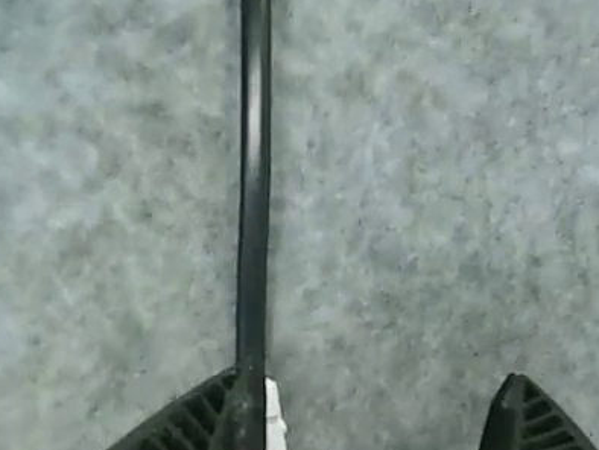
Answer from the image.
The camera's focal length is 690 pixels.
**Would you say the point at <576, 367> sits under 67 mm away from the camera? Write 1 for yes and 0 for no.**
0

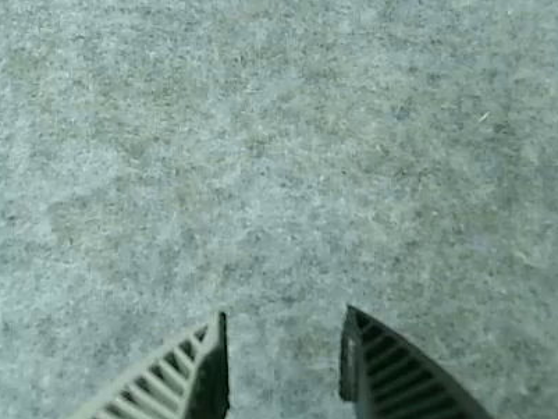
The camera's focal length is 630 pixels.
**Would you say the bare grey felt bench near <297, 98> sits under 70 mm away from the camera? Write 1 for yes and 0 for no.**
0

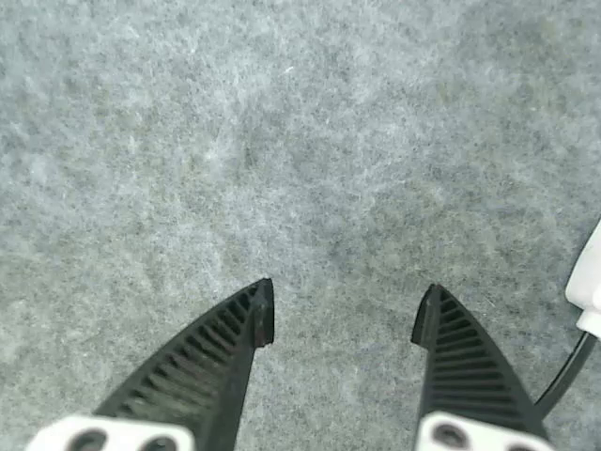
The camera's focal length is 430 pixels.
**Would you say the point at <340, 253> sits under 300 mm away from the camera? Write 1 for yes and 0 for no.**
1

